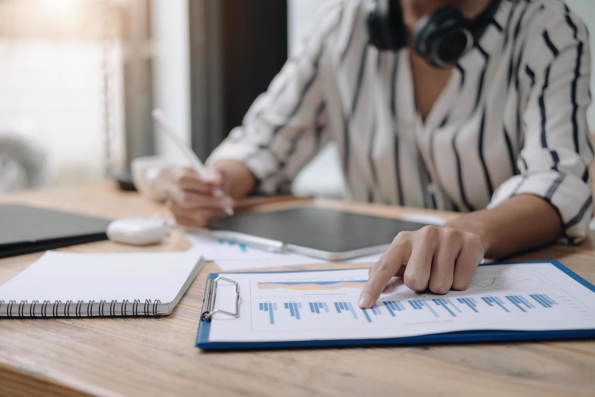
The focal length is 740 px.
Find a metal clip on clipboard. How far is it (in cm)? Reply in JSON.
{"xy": [212, 297], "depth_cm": 60.4}
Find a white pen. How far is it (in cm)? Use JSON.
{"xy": [185, 150], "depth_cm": 91.3}
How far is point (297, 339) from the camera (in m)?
0.55
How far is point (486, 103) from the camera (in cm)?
98.3
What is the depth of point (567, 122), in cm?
84.2
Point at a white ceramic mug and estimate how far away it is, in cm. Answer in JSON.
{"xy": [153, 176], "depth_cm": 101.5}
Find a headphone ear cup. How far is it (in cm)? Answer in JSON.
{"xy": [442, 37], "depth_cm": 89.9}
